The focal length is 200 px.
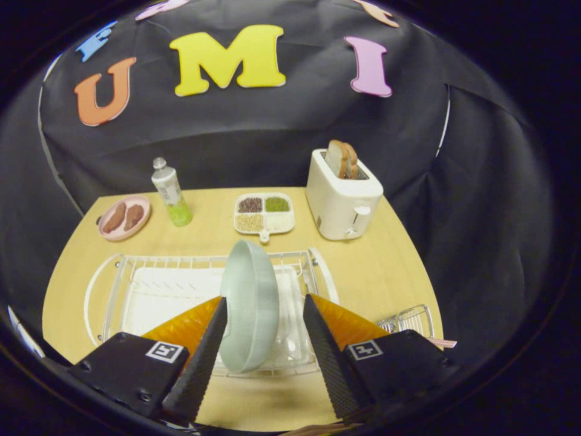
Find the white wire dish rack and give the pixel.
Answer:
[114,291]

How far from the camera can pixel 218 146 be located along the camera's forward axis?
22.15 inches

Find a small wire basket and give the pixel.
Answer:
(411,320)

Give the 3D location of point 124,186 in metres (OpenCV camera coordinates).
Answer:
(-0.654, -0.156, 0.560)

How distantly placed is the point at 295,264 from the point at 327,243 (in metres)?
0.118

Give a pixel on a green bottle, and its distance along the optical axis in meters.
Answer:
[171, 192], 0.382 meters

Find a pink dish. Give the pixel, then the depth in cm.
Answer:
(124, 218), 43.8 cm

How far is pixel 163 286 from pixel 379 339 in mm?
399

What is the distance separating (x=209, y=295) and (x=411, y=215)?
1.024 meters

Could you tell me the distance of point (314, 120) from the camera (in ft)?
1.824

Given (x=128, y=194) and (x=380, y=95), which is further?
(x=128, y=194)

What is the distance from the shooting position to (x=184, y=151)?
21.40 inches

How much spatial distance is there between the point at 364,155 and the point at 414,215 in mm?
498

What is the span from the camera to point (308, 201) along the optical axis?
574 mm

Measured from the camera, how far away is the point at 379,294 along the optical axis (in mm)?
364

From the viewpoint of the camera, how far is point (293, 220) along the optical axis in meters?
0.509

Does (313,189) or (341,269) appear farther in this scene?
(313,189)

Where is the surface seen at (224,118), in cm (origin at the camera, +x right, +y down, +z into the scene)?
(-19.2, -35.3, 50.1)

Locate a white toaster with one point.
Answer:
[344,194]

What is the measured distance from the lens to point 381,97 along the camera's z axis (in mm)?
500

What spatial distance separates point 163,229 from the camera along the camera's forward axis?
45.0 cm

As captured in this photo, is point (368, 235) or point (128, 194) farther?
point (128, 194)

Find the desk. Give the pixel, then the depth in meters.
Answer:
(393, 272), 0.410 meters
